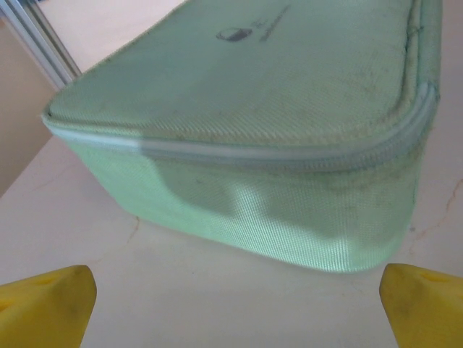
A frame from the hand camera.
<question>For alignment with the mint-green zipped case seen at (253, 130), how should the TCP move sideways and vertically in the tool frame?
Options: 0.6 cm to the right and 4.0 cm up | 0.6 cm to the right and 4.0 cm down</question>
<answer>0.6 cm to the right and 4.0 cm up</answer>
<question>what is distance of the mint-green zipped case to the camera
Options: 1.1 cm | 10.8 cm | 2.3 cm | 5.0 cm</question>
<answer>10.8 cm</answer>
